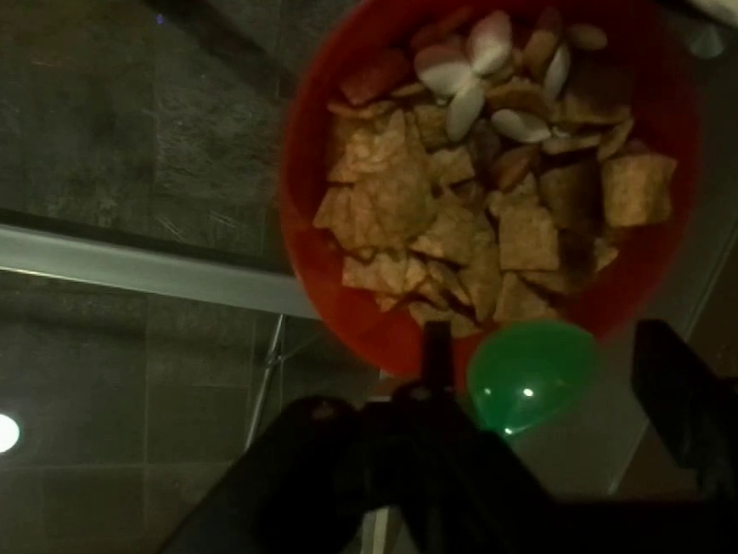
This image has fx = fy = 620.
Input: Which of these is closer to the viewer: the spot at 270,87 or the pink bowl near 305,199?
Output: The pink bowl near 305,199.
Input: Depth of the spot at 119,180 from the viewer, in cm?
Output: 92.7 cm.
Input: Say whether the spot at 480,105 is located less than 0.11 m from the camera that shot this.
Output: No.
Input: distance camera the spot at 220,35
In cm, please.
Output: 87.9 cm.
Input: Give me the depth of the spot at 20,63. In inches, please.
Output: 33.5 in.
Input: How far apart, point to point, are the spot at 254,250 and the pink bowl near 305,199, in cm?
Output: 83.9 cm.
